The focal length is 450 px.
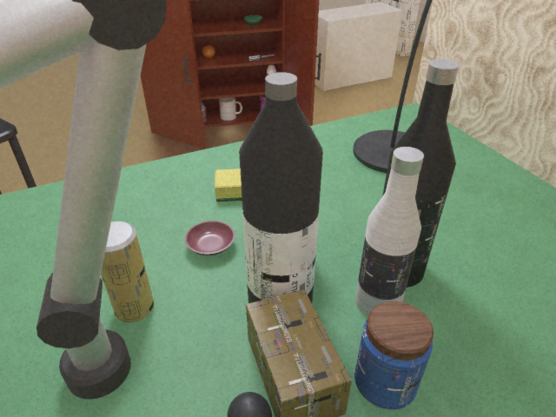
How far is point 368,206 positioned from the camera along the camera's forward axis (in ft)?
2.546

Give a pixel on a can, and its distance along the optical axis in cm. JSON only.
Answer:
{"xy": [126, 274], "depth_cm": 52.4}

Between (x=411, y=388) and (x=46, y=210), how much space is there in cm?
64.5

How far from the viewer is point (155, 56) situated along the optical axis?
2.030 meters

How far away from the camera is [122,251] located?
0.504 meters

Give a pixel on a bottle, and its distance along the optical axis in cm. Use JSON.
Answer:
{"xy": [281, 195], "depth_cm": 45.2}

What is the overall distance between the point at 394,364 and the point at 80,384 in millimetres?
330

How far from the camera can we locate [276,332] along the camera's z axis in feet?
1.603

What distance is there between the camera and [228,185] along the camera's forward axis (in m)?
0.768

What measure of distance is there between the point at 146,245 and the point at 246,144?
323 mm

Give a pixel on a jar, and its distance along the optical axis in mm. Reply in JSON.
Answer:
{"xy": [393, 354], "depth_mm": 432}

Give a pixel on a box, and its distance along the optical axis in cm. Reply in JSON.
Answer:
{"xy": [296, 358], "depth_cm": 46.3}

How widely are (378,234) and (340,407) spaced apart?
18.9 centimetres

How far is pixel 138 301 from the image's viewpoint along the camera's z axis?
55.8 centimetres

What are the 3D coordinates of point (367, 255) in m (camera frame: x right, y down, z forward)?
(0.106, 0.057, 0.541)

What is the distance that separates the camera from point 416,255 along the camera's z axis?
1.947ft

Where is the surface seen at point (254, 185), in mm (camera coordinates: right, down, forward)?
(-25, -23, 456)

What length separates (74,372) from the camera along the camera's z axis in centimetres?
48.3
